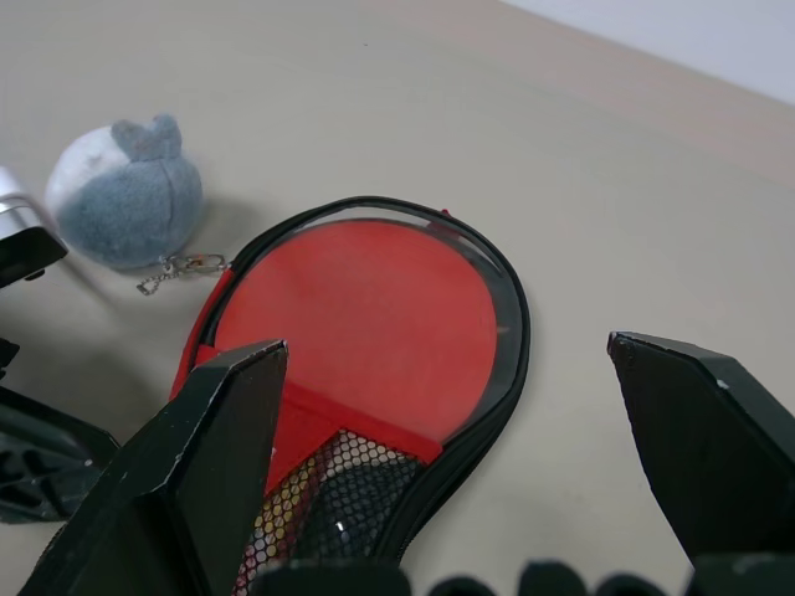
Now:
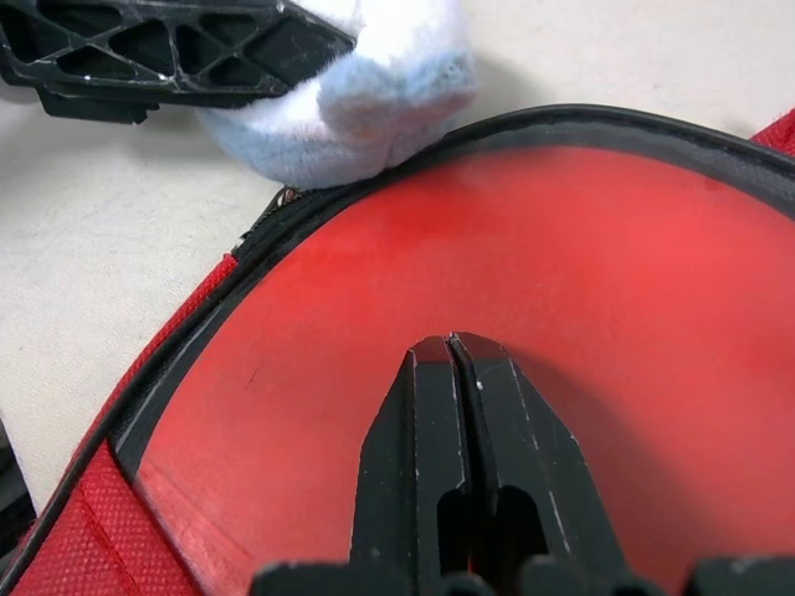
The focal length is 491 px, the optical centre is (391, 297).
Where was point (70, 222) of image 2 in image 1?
out of view
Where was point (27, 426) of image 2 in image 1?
out of view
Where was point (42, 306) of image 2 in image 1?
out of view
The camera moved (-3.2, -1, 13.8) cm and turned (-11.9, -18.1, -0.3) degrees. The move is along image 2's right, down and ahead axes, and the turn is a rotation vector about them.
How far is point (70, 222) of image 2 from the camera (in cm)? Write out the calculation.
In image 1: out of view, so can't triangulate
Depth by eye ≈ 16.5 cm
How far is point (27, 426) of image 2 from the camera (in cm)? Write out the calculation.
In image 1: out of view, so can't triangulate
Depth by eye ≈ 13.2 cm
